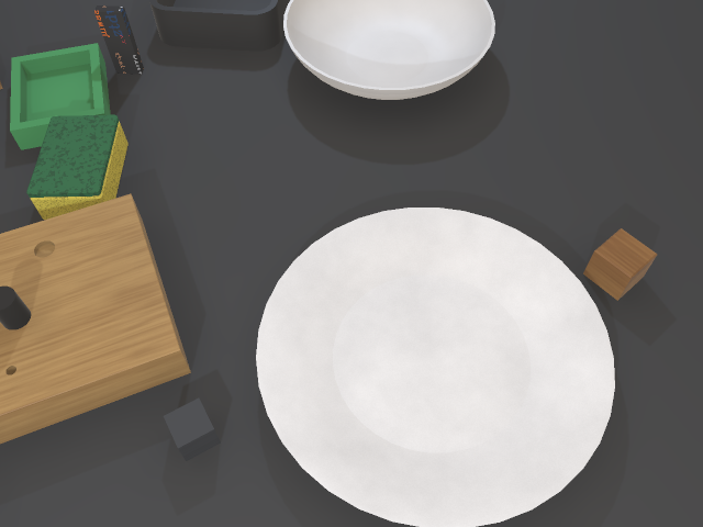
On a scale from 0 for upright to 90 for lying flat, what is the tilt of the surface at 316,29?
Roughly 53°.
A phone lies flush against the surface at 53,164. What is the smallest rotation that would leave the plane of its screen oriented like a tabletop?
Roughly 0°.
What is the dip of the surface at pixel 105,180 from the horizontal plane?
Roughly 87°.
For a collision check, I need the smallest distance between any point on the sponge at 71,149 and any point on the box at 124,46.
Roughly 9cm.
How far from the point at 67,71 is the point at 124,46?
Roughly 6cm.
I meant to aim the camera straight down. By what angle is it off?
Roughly 35°.
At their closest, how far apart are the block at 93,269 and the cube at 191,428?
Roughly 3cm.
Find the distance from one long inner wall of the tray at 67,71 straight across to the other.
Roughly 6cm.
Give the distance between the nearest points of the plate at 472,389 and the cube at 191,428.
Roughly 3cm.
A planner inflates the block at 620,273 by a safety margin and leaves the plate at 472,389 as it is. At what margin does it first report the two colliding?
Roughly 2cm.
